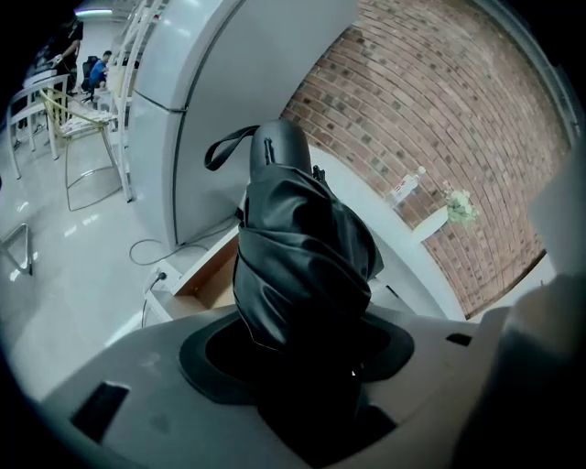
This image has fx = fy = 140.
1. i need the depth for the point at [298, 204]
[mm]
It's 70 mm away.
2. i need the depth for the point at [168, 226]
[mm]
It's 466 mm away.
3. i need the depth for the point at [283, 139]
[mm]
It's 80 mm away.
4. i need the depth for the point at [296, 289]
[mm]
It's 64 mm away.
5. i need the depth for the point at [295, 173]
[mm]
It's 75 mm away.
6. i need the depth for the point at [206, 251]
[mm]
It's 725 mm away.
